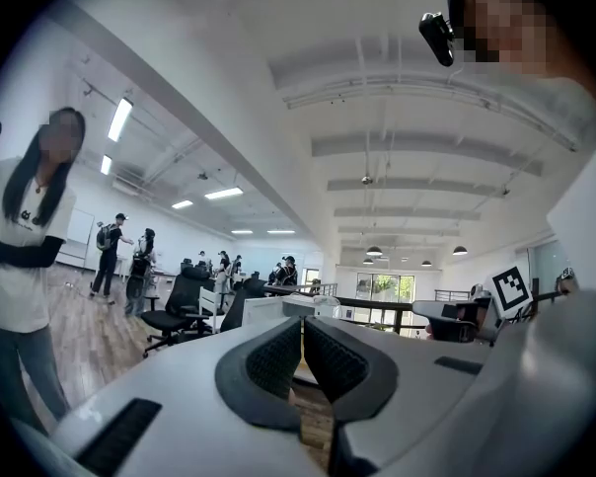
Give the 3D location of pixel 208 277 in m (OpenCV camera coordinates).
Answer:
(-1.435, 0.611, 2.151)

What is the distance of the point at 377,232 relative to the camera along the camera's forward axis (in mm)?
5579

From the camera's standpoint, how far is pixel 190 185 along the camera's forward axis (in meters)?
4.37

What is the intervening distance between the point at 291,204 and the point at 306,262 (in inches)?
150.77

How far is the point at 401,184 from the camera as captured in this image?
333.5cm

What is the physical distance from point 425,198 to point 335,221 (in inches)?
129.97

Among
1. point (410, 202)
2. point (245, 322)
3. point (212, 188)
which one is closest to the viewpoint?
point (245, 322)

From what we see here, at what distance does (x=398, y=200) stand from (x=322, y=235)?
2.75 metres

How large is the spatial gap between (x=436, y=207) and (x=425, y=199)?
2.655 ft

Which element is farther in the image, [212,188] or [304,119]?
[212,188]

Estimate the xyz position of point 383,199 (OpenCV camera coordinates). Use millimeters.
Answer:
(2678, -1228, 4241)

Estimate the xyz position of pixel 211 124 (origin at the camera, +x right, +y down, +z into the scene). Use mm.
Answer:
(-651, -859, 881)

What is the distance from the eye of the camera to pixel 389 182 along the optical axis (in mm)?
3456

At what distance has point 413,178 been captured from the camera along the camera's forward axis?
10.108 ft

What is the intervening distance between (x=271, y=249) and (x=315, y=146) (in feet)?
14.51

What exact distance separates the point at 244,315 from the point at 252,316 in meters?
0.06

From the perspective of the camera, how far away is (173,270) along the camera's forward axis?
4.56m

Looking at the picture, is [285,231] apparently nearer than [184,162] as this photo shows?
No

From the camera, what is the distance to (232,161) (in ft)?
4.27

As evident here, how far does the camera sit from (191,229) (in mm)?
5392

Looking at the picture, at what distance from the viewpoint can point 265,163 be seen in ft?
5.09

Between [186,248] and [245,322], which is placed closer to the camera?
[245,322]

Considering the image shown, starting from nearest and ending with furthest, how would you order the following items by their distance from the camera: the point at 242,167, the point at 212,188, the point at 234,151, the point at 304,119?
the point at 234,151 < the point at 242,167 < the point at 304,119 < the point at 212,188
